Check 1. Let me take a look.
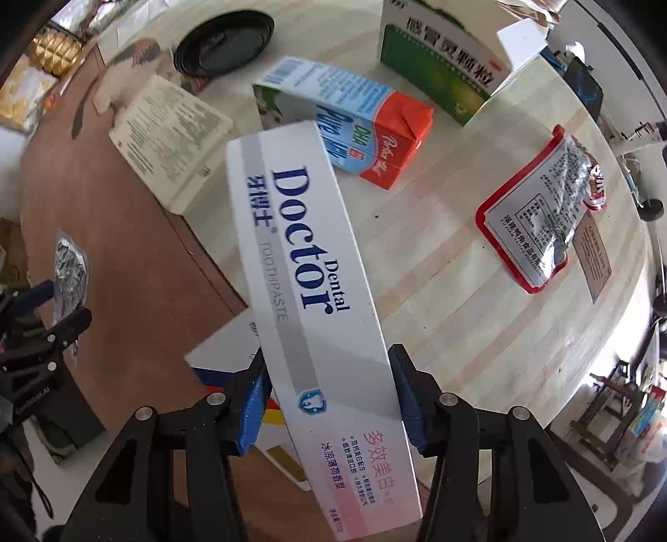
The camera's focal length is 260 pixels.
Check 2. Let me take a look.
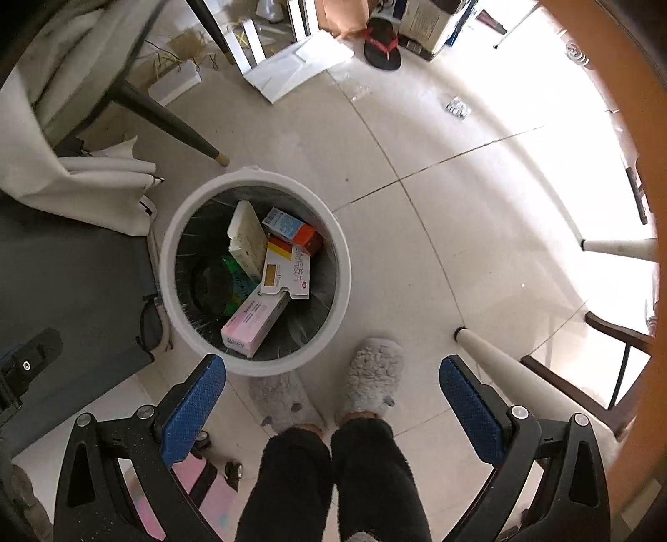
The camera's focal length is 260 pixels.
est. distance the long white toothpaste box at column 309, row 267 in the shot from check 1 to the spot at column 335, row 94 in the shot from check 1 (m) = 0.083
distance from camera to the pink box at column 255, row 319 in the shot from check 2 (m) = 0.335
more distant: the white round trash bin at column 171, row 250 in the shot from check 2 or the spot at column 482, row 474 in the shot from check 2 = spot at column 482, row 474 in the shot from check 2
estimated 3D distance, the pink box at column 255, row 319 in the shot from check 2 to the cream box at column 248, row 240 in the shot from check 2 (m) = 0.109
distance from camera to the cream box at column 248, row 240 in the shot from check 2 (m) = 0.339
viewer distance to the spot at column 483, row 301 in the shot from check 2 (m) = 0.551
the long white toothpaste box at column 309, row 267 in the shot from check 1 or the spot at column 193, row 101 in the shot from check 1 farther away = spot at column 193, row 101 in the shot from check 1
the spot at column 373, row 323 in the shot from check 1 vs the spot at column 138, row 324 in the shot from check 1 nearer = spot at column 373, row 323 in the shot from check 1
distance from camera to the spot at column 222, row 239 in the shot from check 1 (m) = 0.163
